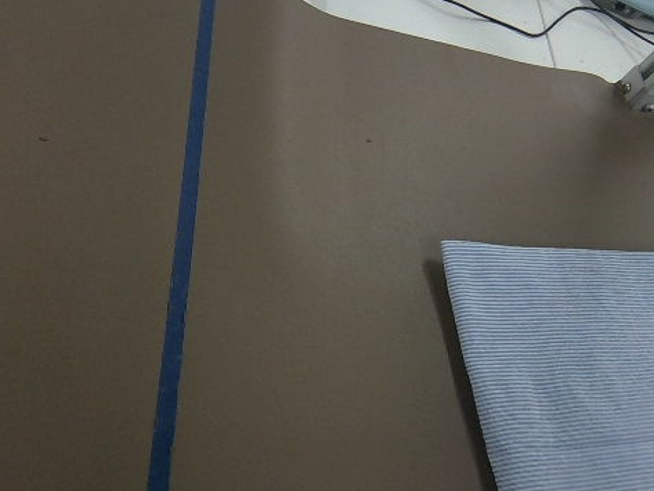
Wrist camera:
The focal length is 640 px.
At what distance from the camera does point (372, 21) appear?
67.7 cm from the camera.
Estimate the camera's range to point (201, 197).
It's 38.7 cm away.
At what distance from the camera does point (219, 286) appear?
36.4 cm.
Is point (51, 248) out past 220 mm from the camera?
yes
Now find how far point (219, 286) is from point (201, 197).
My estimate is 5.9 cm.
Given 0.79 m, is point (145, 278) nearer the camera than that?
yes
